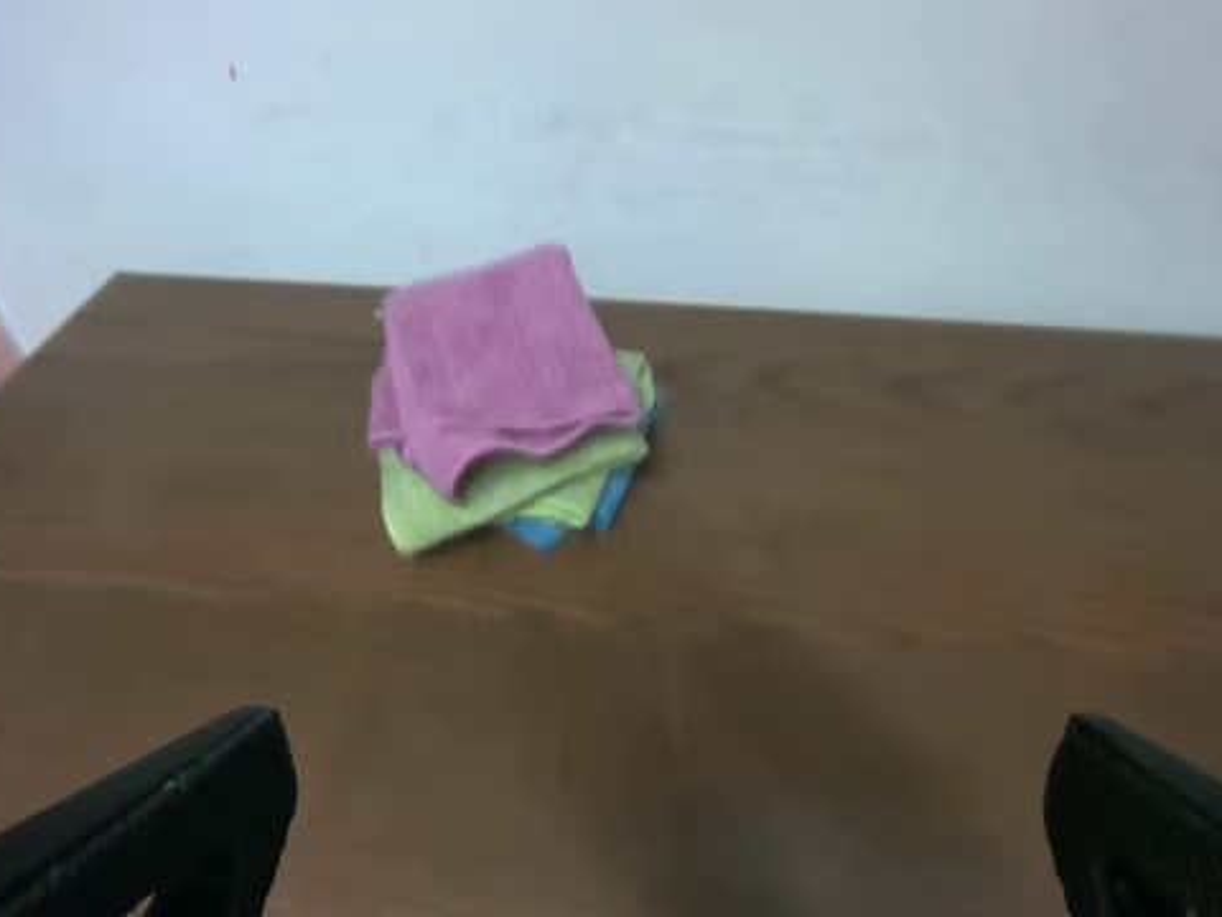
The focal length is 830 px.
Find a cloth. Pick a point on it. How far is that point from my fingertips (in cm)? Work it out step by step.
Where the fingertips would meet: pixel (654, 753), depth ≈ 9.5 cm
Cloth: pixel (500, 380), depth ≈ 50.2 cm
Forward = object depth - fingertip depth = 50.2 - 9.5 = 40.7 cm
Right of the fingertips ≈ -9.8 cm
Down from the fingertips ≈ -8.2 cm
Distance = √(forward² + right² + down²) = √(40.7² + (-9.8)² + (-8.2)²) = 42.7 cm
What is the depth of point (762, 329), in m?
0.724
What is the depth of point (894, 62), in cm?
64.1
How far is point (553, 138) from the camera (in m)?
0.699
